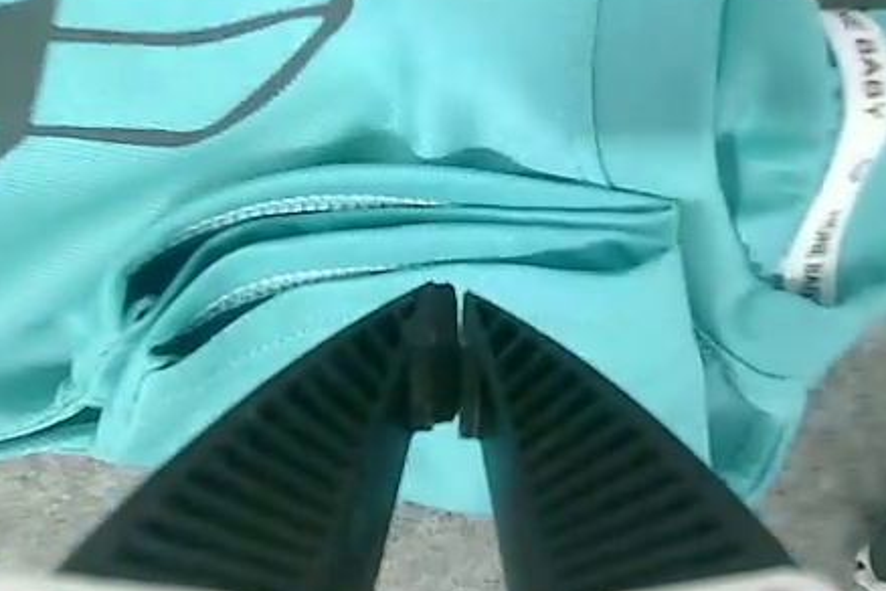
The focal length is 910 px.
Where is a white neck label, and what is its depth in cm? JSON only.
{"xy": [860, 47], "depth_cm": 14.7}
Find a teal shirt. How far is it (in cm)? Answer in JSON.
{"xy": [201, 92], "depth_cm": 15.3}
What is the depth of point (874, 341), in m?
0.198
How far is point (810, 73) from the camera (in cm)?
14.7
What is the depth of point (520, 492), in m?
0.093
